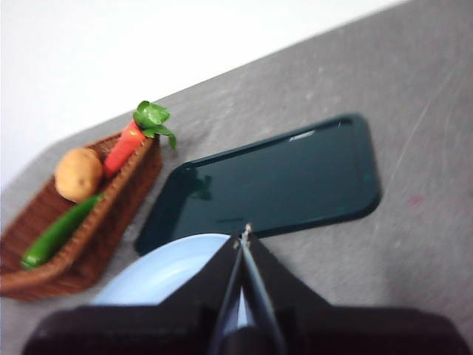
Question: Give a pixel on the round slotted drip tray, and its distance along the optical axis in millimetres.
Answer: I'd need a view that shows the round slotted drip tray, and this one doesn't.

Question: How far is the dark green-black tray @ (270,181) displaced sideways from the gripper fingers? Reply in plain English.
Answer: It's 31 mm right.

